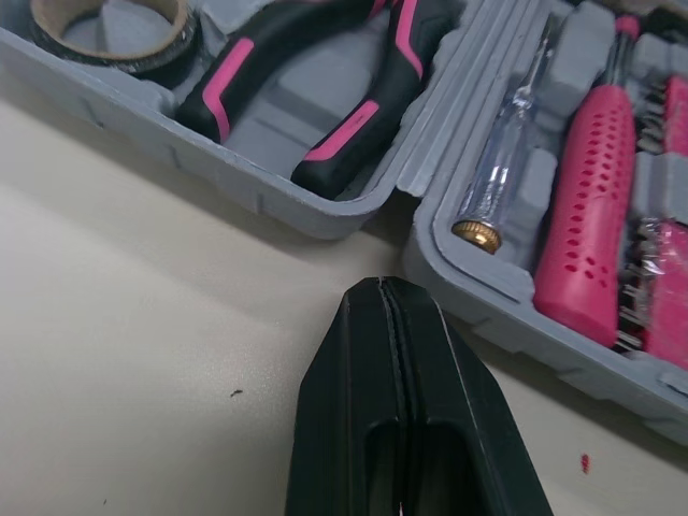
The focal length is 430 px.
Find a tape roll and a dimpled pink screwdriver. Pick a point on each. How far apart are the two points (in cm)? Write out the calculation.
Tape roll: pixel (113, 25), depth ≈ 11.3 cm
Dimpled pink screwdriver: pixel (591, 204), depth ≈ 11.6 cm
Difference across the image ≈ 13.9 cm
Depth difference = 11.6 - 11.3 = 0.3 cm
Total distance = √(difference across the image² + depth difference²) = √(13.9² + 0.3²) = 13.9 cm
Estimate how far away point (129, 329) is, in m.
0.094
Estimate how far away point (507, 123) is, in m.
0.127
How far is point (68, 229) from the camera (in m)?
0.099
